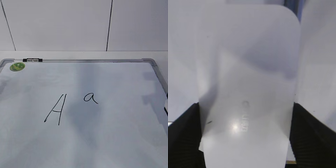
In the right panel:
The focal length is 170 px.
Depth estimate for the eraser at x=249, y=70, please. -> 10.0cm.
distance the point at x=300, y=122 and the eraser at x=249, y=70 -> 4.1cm.
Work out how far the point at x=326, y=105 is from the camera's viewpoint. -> 23.6cm.
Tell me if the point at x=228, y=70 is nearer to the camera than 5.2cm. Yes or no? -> No.
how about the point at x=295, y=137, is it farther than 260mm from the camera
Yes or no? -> No.
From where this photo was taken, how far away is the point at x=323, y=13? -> 18.2cm.
